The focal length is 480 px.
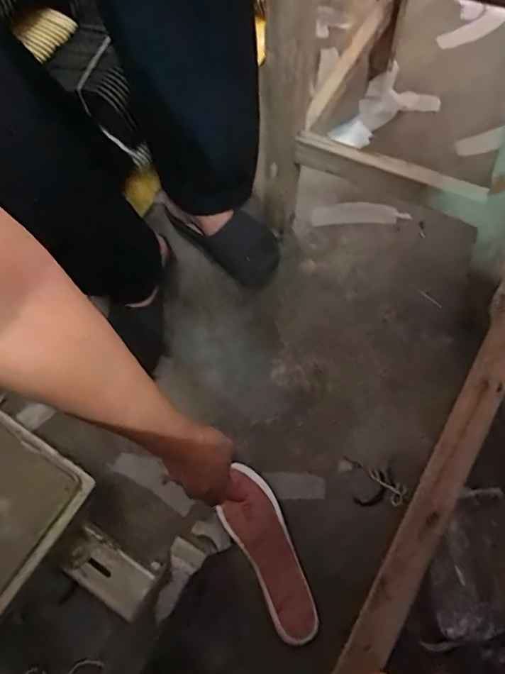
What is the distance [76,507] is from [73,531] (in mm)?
38

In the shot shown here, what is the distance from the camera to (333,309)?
78.7cm

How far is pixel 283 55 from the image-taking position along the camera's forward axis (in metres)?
0.489

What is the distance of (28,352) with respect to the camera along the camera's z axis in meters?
0.302

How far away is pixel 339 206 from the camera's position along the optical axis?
2.762 feet

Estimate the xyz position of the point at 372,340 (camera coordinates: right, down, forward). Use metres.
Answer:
(0.191, 0.005, 0.762)

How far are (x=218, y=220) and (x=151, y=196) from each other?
0.625ft

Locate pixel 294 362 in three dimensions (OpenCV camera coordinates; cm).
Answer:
(6.8, 4.1, 76.9)

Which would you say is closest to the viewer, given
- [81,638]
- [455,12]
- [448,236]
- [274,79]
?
[274,79]

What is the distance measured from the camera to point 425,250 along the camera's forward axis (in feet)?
2.568

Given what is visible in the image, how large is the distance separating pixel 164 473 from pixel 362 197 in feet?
1.881

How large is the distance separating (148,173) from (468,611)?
2.750 feet

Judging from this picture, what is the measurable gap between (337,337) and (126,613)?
50.5 centimetres

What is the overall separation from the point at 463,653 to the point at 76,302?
66.6 centimetres

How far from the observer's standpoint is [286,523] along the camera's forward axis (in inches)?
26.67

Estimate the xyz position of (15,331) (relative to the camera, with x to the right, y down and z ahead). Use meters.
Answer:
(-0.146, -0.003, 0.294)

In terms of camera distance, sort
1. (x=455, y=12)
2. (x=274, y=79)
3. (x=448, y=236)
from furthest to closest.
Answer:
(x=455, y=12) > (x=448, y=236) > (x=274, y=79)

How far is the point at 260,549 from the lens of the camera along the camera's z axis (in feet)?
2.200

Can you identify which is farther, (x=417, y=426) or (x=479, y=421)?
(x=417, y=426)

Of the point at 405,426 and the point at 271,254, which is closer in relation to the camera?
the point at 405,426

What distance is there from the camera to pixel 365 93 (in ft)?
2.978

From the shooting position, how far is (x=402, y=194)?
0.803m

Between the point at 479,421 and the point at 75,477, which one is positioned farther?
the point at 75,477
